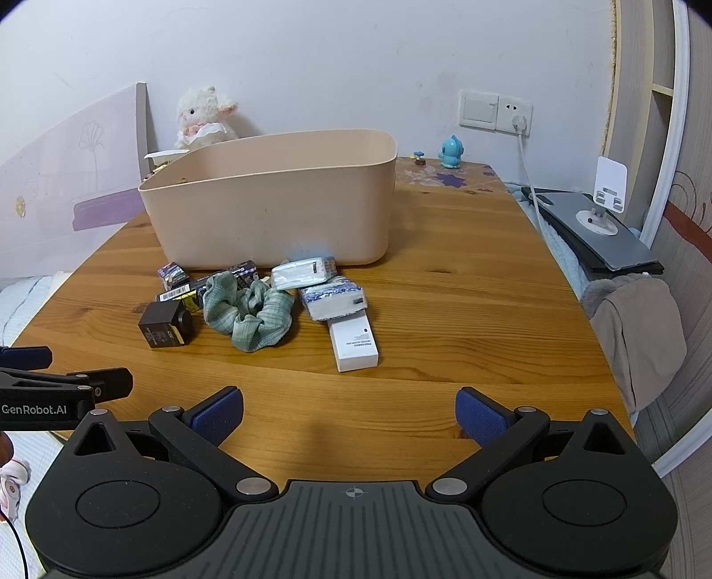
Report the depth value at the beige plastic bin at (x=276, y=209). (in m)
0.300 meters
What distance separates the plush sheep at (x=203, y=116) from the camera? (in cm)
57.2 centimeters
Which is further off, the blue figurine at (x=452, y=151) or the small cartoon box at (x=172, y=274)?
the blue figurine
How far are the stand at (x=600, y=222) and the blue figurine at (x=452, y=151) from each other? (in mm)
347 millimeters
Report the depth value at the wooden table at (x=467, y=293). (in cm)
32.3 centimeters
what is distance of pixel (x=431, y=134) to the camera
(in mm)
660 millimeters
